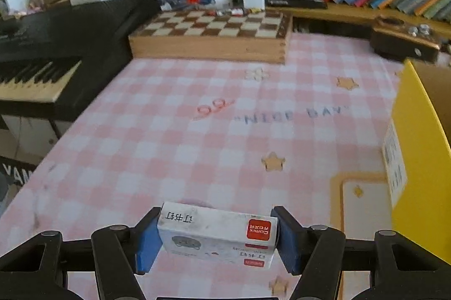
Operator: If held right in front of the wrist camera, which would block more of the view, the wooden chessboard at (193,34) or the small white staple box at (193,231)?
(a) the small white staple box
(b) the wooden chessboard
Robot: (b) the wooden chessboard
Operator: If you could just squeeze the small white staple box at (193,231) through an opening, would the wooden chessboard at (193,34) make it through that same opening?
(a) yes
(b) no
Robot: (b) no
